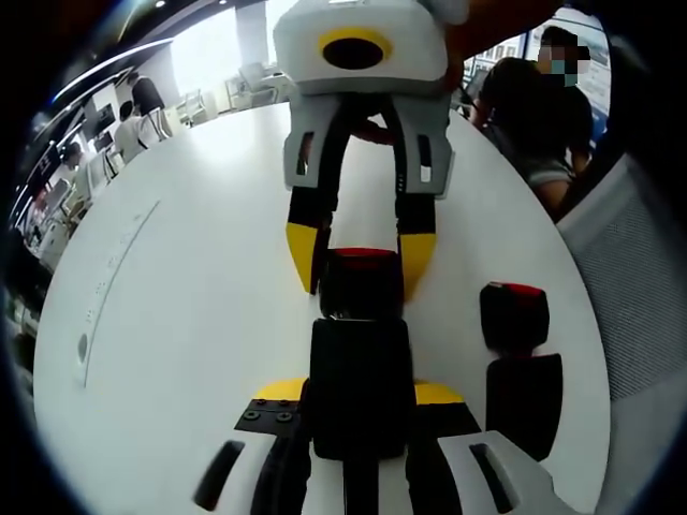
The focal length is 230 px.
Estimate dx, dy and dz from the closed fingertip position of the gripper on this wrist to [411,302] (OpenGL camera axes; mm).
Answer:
(35, 39, -34)

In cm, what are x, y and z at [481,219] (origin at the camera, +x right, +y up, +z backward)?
(12.8, 5.4, -19.9)

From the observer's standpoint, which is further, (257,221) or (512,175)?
(512,175)

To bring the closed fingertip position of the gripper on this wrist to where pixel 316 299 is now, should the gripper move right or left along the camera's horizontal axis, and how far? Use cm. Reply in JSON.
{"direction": "left", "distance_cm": 2.9}

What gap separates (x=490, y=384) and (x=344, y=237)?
151mm

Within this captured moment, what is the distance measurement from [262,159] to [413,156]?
0.801ft

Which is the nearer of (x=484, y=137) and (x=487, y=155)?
(x=487, y=155)

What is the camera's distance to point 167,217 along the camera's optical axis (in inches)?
8.27

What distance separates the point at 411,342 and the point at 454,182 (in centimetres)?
19.7

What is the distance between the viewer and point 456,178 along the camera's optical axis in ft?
0.784

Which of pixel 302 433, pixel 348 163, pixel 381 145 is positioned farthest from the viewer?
pixel 381 145

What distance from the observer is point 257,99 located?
1.589 meters

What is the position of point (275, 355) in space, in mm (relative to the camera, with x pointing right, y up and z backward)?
(-49, -51, -129)

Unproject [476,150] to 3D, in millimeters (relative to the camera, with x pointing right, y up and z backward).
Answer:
(204, 205, -300)

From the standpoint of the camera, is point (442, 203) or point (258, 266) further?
point (442, 203)

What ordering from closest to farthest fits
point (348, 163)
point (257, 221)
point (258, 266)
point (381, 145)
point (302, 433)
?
point (302, 433), point (258, 266), point (257, 221), point (348, 163), point (381, 145)

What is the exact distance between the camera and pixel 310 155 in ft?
0.393

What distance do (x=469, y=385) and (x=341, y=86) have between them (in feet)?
0.617

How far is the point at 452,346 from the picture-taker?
0.131 meters

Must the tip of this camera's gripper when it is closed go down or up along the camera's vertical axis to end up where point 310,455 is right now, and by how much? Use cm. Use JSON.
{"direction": "down", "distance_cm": 4.2}

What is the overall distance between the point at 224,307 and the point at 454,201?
0.233m

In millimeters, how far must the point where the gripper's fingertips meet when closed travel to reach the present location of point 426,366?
42

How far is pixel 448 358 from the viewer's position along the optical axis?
12.7 cm

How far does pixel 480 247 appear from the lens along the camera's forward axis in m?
0.178

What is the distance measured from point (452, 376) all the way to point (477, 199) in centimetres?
19.2

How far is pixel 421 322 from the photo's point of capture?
0.141 meters

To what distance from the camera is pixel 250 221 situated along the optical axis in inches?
7.67
